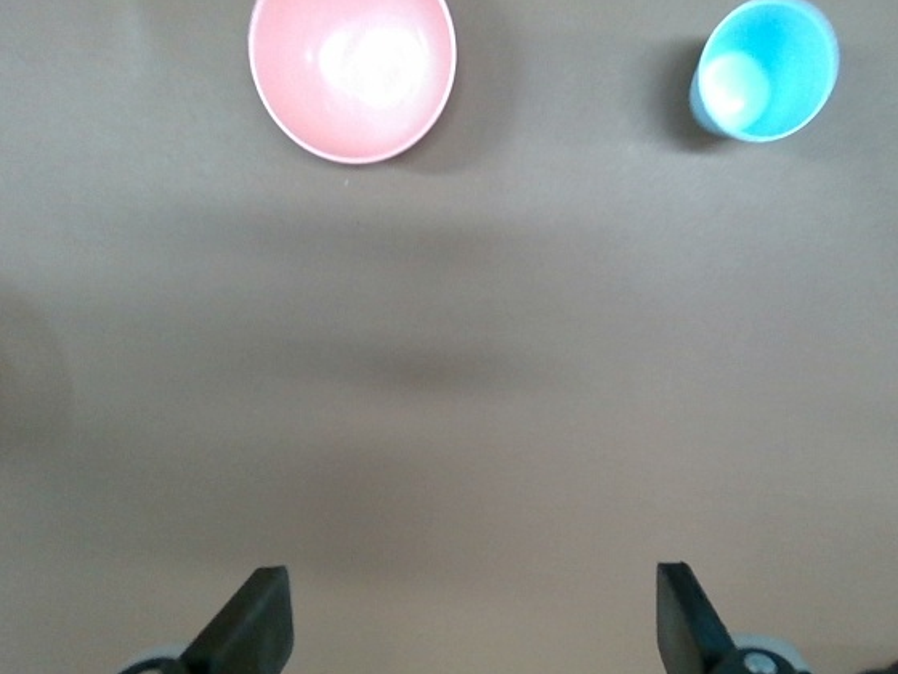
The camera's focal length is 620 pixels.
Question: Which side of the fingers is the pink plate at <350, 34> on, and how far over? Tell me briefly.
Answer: Estimate: 103 mm left.

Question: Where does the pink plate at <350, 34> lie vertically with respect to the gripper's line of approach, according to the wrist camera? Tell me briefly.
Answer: 245 mm up.

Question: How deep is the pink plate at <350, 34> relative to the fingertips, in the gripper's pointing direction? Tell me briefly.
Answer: The pink plate at <350, 34>: 299 mm.

